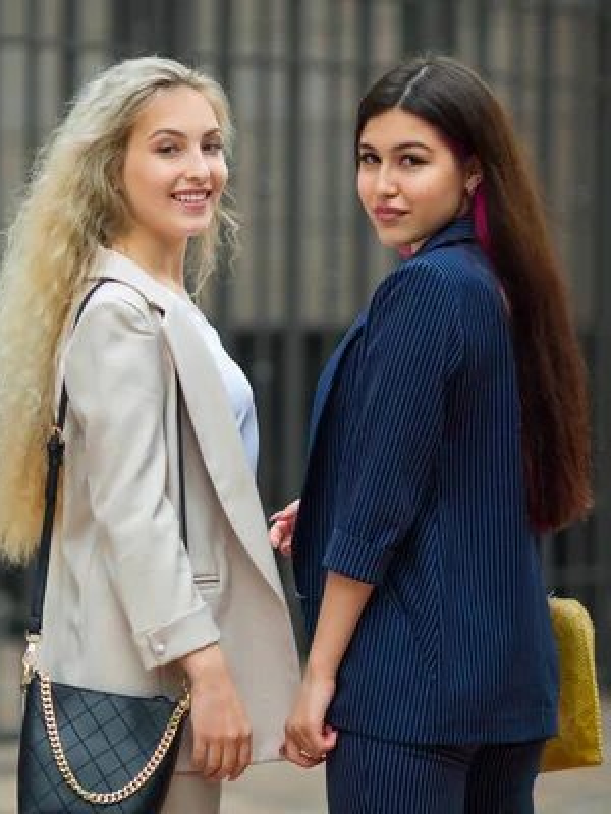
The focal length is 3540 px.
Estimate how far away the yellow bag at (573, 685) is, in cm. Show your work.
Edge pixels: (570, 598), (569, 770)
True size ≈ 25.9 cm
Apparent size = √((570 − 569)² + (770 − 598)²) = 172 px
Distance = focal length × true size / apparent size = 3540 × 25.9 / 172 = 533.1 cm
